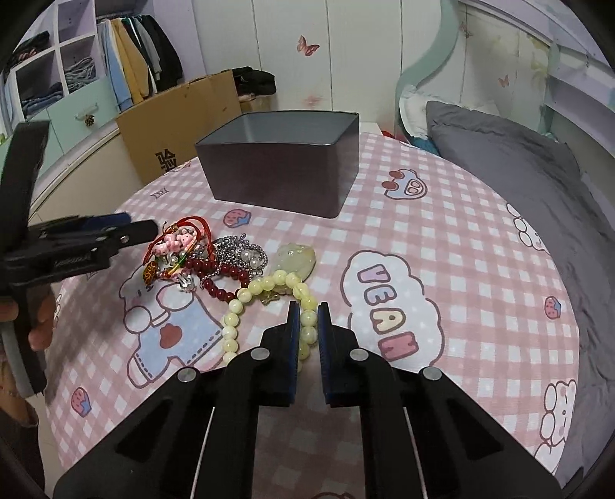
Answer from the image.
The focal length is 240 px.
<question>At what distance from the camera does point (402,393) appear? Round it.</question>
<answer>6 centimetres.</answer>
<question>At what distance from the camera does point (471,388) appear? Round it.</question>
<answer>9 centimetres.</answer>
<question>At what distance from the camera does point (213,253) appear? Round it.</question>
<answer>17 centimetres.</answer>
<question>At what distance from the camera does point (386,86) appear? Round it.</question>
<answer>105 centimetres.</answer>
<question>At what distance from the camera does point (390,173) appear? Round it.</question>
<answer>24 centimetres.</answer>
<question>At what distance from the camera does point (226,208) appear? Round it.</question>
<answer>23 centimetres.</answer>
